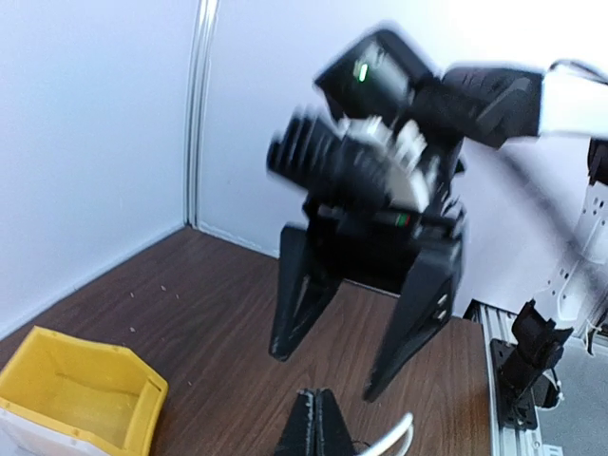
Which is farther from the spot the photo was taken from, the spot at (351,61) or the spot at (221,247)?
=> The spot at (221,247)
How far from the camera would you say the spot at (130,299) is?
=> 478 mm
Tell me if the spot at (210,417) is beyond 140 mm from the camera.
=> Yes
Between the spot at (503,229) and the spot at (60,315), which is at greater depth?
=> The spot at (503,229)
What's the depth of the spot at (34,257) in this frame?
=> 391 mm
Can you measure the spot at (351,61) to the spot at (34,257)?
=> 547 mm
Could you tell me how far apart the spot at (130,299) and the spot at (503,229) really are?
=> 699 mm
